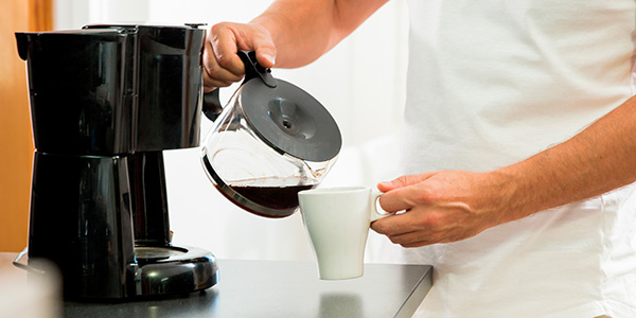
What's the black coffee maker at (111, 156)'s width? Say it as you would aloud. eighteen centimetres
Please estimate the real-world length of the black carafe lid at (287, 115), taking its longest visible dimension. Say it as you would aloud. sixteen centimetres
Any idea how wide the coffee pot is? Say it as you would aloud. sixteen centimetres
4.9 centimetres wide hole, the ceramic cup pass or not no
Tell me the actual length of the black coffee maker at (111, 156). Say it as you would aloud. thirty centimetres
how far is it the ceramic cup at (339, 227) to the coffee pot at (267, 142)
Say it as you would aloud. twelve centimetres
